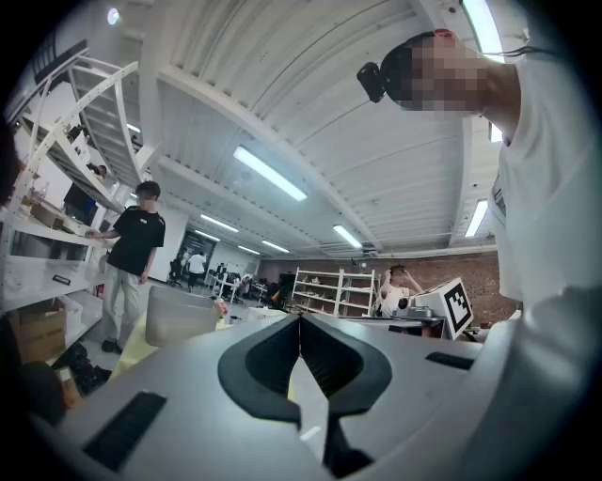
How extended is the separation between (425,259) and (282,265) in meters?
5.293

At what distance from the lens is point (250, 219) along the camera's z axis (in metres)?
4.399

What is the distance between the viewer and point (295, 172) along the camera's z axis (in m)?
2.246

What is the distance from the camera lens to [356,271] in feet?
14.788

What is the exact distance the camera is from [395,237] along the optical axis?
348.7cm

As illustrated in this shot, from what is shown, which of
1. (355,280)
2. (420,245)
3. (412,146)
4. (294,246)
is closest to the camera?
(412,146)

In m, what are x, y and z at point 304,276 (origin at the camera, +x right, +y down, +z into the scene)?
(0.185, 1.304, 5.587)

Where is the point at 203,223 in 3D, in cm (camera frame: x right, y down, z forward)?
(-375.2, -82.1, 495.3)

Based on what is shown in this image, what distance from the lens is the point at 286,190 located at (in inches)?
84.01

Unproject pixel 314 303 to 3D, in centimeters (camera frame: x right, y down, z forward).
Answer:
(53.6, 214.6, 486.3)

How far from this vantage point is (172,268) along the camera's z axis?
4.334 m

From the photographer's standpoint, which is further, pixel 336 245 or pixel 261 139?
pixel 336 245

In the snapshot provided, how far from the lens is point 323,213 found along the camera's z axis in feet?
10.819

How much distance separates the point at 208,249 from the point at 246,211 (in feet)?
9.619

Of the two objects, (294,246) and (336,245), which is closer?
(336,245)

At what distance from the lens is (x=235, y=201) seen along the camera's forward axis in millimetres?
3201

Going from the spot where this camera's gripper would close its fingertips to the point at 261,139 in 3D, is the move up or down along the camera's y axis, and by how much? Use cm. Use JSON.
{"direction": "up", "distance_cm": 134.7}

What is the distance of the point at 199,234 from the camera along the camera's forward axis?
5.154 meters

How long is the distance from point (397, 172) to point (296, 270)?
16.285 feet

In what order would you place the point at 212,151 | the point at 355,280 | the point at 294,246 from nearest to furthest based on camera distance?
the point at 212,151, the point at 355,280, the point at 294,246

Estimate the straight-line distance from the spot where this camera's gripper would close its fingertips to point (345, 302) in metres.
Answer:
4.555

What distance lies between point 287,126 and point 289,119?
9.8 centimetres

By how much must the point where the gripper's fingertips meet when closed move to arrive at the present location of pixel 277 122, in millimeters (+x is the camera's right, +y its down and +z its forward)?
(-291, -1578, 1349)

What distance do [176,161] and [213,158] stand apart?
3.614 feet

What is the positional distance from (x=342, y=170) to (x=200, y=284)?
6300mm

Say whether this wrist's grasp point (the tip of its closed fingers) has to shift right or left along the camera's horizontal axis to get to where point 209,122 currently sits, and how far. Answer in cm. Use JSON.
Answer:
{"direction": "left", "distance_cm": 130.0}
